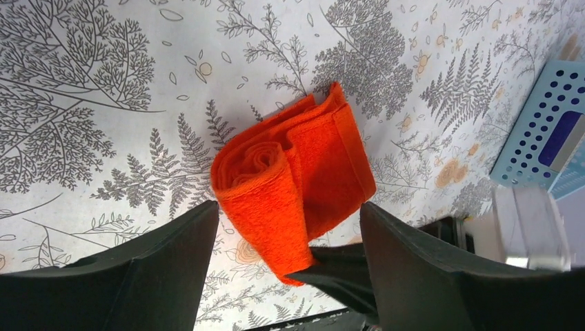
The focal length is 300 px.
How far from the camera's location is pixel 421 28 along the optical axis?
9.92 inches

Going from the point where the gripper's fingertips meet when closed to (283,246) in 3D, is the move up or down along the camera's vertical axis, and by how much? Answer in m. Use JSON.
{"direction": "down", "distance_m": 0.034}

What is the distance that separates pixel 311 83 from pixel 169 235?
6.14 inches

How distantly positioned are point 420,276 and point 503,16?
34.9 centimetres

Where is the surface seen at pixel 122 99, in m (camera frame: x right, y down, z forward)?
(-0.091, -0.036, 0.156)

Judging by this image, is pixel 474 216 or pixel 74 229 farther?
pixel 474 216

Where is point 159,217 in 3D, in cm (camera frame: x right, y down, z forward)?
(-9.1, 3.4, 20.1)

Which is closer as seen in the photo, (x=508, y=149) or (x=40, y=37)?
(x=40, y=37)

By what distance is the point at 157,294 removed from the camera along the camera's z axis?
0.084m

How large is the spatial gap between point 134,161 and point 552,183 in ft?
1.746

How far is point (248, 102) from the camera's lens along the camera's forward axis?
0.197 metres

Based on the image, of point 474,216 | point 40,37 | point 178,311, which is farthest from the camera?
point 474,216

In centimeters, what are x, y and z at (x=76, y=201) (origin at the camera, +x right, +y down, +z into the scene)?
(-12.4, 1.9, 16.8)

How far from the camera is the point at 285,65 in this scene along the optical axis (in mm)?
199

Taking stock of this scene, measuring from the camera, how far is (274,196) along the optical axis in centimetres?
17.9

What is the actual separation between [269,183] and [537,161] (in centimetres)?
45.6

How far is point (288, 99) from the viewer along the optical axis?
0.212m

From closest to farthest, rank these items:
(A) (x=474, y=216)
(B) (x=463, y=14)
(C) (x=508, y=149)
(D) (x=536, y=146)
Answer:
(B) (x=463, y=14)
(D) (x=536, y=146)
(C) (x=508, y=149)
(A) (x=474, y=216)

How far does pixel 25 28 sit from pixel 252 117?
4.69 inches

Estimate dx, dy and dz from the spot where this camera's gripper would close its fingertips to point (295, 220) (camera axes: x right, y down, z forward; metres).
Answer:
(0.004, 0.015, 0.048)

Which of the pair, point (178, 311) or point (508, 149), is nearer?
point (178, 311)

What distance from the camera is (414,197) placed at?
0.388m

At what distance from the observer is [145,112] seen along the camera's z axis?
0.166 m

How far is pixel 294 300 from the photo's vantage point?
13.63 inches

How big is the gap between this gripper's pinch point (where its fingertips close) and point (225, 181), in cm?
5.5

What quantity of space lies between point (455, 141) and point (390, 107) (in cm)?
15.5

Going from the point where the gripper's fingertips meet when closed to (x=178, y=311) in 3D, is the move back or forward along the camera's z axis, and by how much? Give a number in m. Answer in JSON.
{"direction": "back", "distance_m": 0.051}
